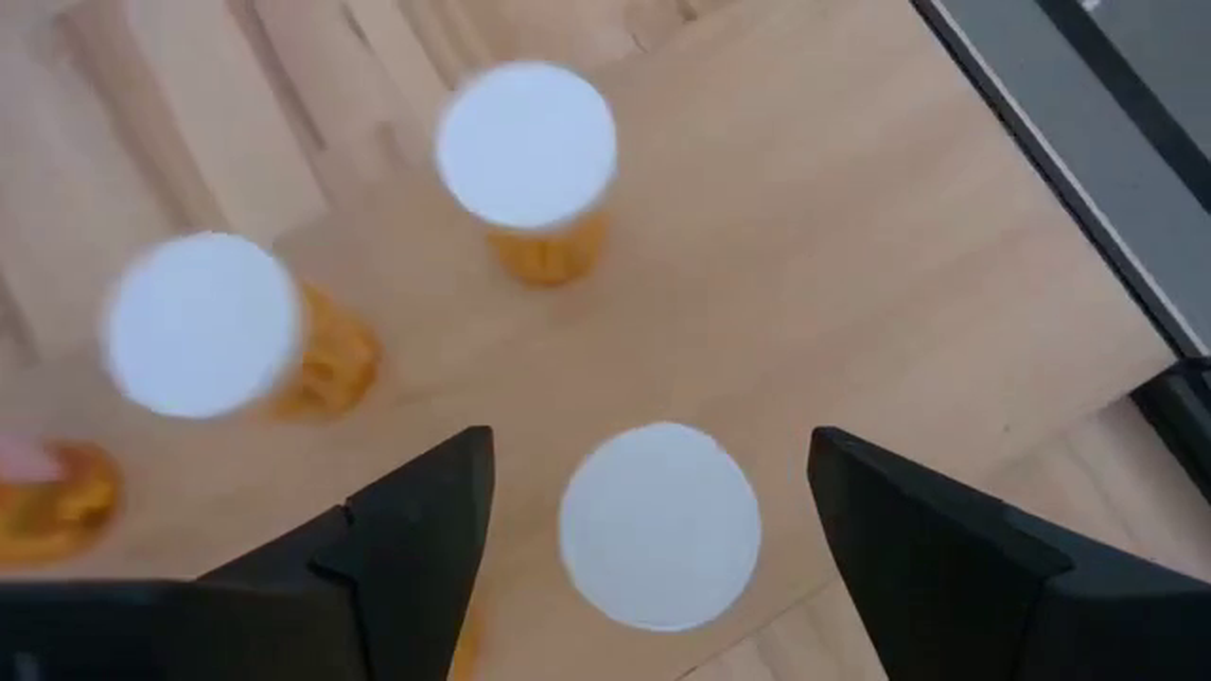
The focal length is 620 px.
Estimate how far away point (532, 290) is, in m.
0.218
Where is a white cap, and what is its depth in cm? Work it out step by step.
Pixel: (657, 509)
Edge pixels: (660, 424), (660, 630)
Size in the image = 630 - 424 = 206 px
Actual size ~ 4.5 cm
Distance = focal length * actual size / size in the image = 620 * 4.5 / 206 = 13.5 cm
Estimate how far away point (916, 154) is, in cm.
22.7
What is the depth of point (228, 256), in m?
0.149
